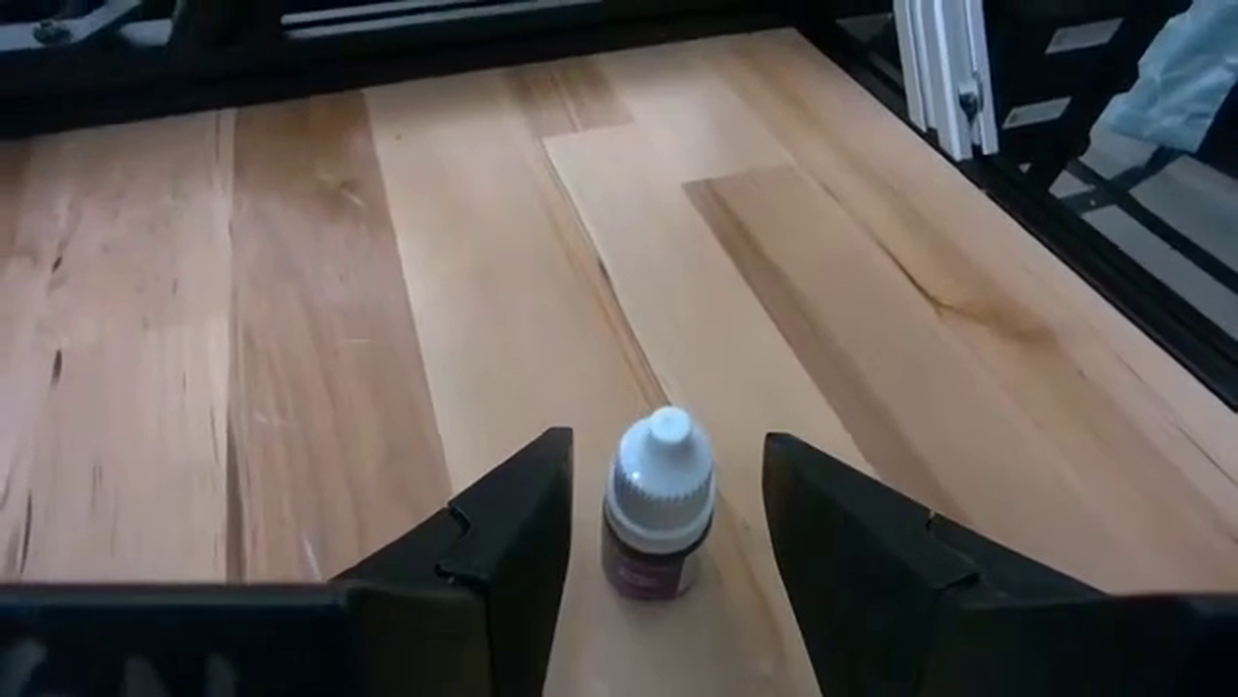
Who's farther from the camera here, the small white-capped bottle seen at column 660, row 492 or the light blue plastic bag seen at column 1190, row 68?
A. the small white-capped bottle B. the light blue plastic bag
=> B
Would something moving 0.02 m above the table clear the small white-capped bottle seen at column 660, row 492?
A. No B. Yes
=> A
